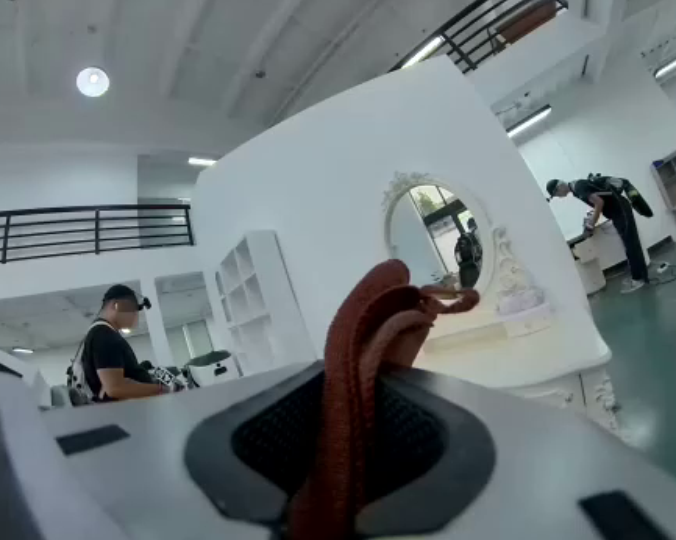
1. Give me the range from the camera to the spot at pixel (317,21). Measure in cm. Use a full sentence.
Seen from the camera, the spot at pixel (317,21) lies at a depth of 283.8 centimetres.
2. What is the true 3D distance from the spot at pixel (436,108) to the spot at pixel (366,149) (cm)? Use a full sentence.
The actual distance between the spot at pixel (436,108) and the spot at pixel (366,149) is close to 42.1 centimetres.
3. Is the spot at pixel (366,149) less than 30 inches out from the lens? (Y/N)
N.
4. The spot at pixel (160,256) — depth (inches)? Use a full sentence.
From the viewpoint of this photo, the spot at pixel (160,256) is 117.9 inches away.
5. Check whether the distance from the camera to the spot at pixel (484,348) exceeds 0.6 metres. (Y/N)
Y.
